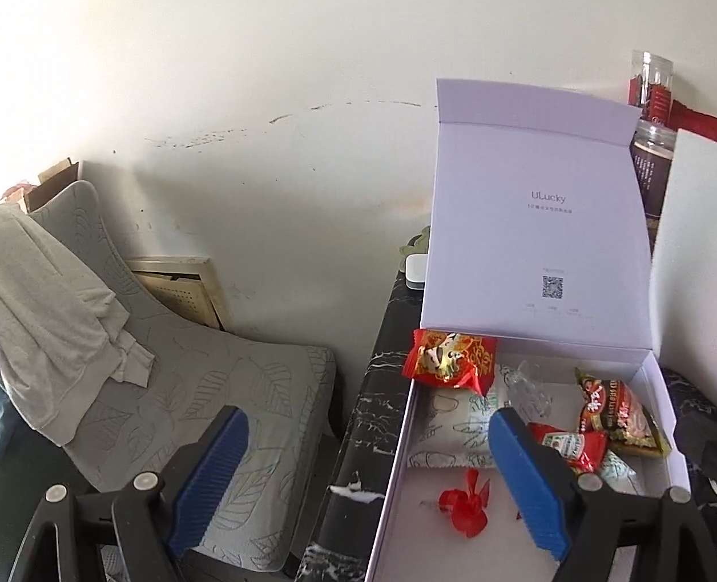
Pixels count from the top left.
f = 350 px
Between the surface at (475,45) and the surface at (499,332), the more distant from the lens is the surface at (475,45).
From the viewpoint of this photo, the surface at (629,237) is 26.1cm away.
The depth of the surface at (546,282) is 27.2cm.
